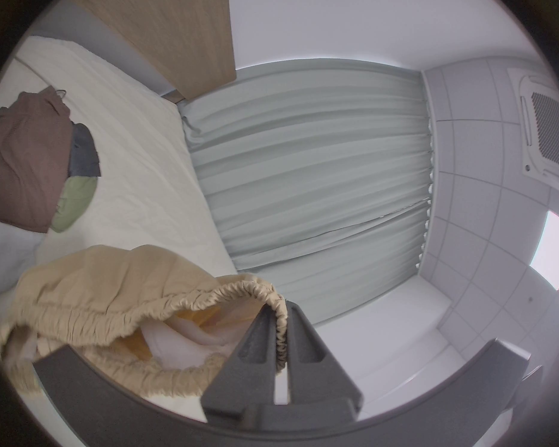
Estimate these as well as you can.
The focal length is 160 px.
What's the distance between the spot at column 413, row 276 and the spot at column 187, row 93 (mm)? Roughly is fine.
3627 mm
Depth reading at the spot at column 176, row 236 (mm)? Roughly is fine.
609 mm
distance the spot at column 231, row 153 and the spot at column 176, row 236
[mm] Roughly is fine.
745 mm
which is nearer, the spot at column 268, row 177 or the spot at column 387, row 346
The spot at column 268, row 177
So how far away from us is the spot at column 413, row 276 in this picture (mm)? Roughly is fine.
2044 mm
